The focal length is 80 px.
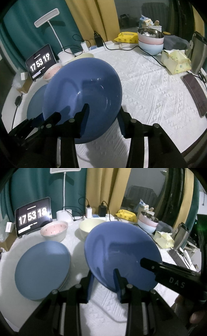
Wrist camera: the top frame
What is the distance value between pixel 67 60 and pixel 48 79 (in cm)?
20.6

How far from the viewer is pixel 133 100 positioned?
19.5cm

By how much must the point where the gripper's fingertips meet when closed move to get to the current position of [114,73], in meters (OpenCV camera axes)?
(0.020, -0.056, 0.011)

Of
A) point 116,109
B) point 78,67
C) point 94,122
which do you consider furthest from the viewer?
point 78,67

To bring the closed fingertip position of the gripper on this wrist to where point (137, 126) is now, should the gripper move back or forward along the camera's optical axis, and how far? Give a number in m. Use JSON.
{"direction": "back", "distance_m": 0.063}

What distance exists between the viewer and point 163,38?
0.202 meters

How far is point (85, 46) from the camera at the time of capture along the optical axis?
1.282ft

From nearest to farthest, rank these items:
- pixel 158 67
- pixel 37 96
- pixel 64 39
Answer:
pixel 158 67 → pixel 37 96 → pixel 64 39

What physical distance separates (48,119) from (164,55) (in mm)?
363

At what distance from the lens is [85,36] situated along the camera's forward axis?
417mm

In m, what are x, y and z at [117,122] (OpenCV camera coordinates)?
(0.035, 0.090, 0.171)

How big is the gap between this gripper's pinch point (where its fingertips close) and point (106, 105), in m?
0.039

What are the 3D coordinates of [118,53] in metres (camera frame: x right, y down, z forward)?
(0.078, -0.154, 0.367)

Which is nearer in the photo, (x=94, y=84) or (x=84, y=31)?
(x=94, y=84)

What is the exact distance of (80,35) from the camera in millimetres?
439

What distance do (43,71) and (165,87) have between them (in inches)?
25.52

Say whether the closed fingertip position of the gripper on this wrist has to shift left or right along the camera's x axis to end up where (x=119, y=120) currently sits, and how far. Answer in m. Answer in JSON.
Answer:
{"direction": "right", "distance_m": 0.021}

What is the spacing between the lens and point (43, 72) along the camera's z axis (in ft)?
1.412

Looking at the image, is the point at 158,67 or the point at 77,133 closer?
the point at 77,133

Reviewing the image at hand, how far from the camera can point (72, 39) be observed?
1.456 feet

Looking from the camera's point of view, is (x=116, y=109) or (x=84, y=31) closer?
(x=116, y=109)

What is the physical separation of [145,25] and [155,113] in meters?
0.424

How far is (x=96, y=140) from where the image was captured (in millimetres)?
152

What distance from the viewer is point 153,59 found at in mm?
271

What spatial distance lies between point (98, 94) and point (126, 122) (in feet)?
0.382

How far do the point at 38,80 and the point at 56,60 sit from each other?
0.658ft

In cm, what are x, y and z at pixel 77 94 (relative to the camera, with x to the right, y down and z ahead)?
(-6.6, 2.8, 20.2)
